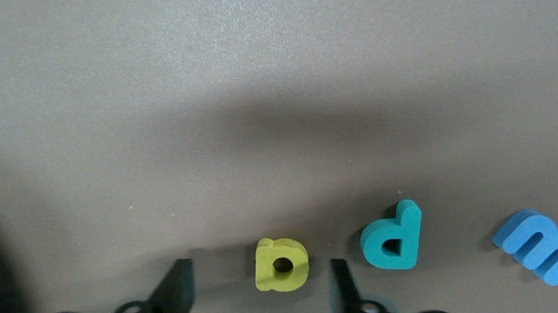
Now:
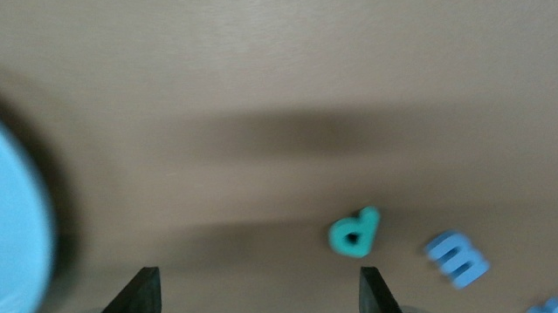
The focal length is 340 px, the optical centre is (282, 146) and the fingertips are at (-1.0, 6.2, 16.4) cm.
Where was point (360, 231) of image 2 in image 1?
[401, 234]
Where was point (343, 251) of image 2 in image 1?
[385, 264]
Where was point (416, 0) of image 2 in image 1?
out of view
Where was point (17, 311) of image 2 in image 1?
out of view
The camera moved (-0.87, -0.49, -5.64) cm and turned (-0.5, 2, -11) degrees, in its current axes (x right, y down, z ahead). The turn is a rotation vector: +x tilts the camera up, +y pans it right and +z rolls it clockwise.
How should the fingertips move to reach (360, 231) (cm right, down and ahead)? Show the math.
Same point in image 1: (401, 234)
Lens distortion: small
Corrected for the turn = (401, 234) rotated by (0.5, -2, 11) degrees = (369, 250)
Shift in y = 250 - 231 = 19 px
Pixels from centre = 250 - 146 = 104 px
Depth = (focal length * move down - pixels from centre * move ahead) / shift = (340 * (-0.49) - 104 * (-5.64)) / 19 = (-166.6 - (-586.56)) / 19 = 419.96 / 19 = 22.1 cm
Right of the camera = (x - centre x) * depth / focal length = (360 - 282) * 22.1 / 340 = 5.1 cm
Down from the camera = (y - centre y) * depth / focal length = (231 - 146) * 22.1 / 340 = 5.5 cm
Offset = (right, down, depth) - fingertips = (5.1, 5.5, 22.1) - (-1.0, 6.2, 16.4) = (6.1, -0.7, 5.7) cm
Between the fingers? no
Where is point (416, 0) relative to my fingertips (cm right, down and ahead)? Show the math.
Same point in image 1: out of view, so can't triangulate
Depth by eye: about 18.9 cm
Right of the camera: about 7.6 cm
Down from the camera: about -8.2 cm
Offset = (right, down, depth) - fingertips = (7.6, -8.2, 18.9) - (-1.0, 6.2, 16.4) = (8.6, -14.4, 2.5) cm
Between the fingers? no
